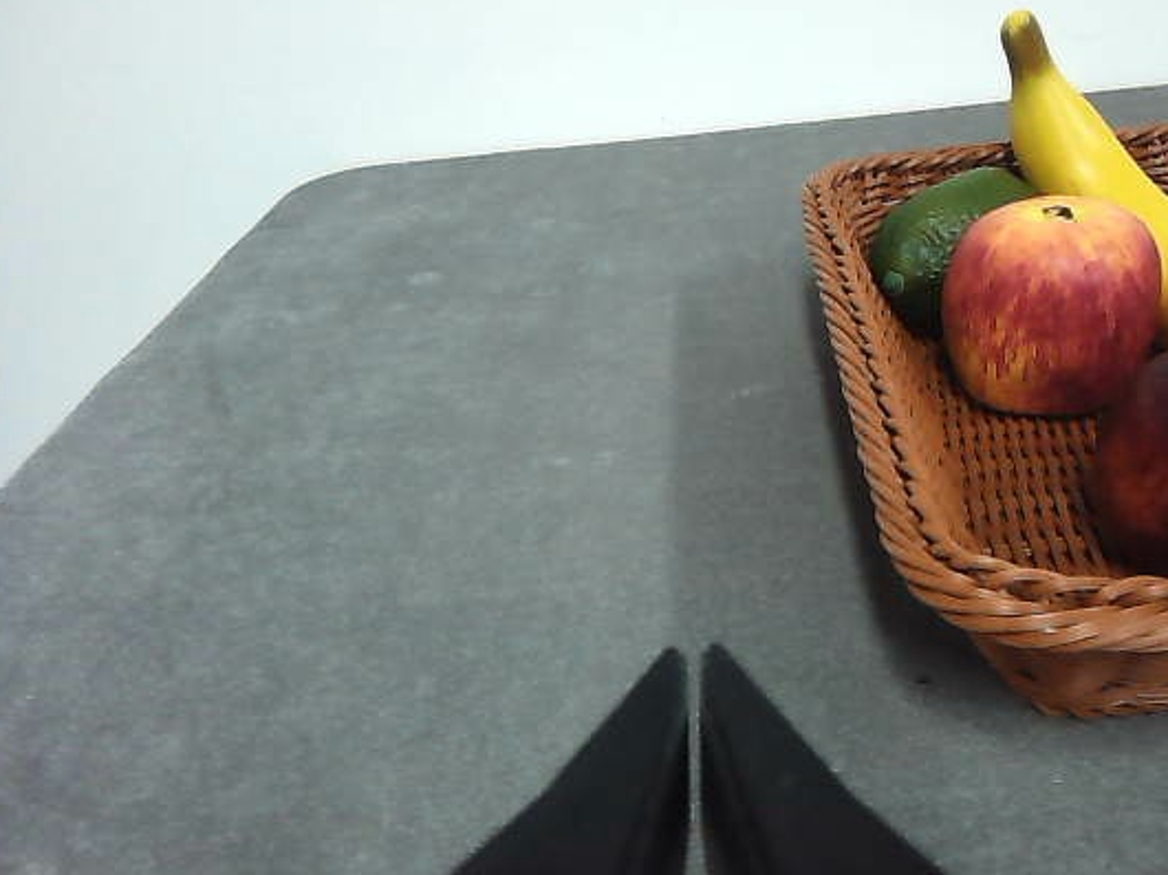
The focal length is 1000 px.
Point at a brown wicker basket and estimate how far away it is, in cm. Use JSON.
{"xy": [975, 488], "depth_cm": 31.9}
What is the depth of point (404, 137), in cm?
70.1
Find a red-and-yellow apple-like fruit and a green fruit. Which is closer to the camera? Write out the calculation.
Red-and-yellow apple-like fruit: at (1054, 281), depth ~ 31.1 cm
Green fruit: at (911, 252), depth ~ 37.6 cm
Depths: 31.1 < 37.6
Closer to the camera: red-and-yellow apple-like fruit
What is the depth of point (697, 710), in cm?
26.3
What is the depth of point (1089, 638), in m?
0.203
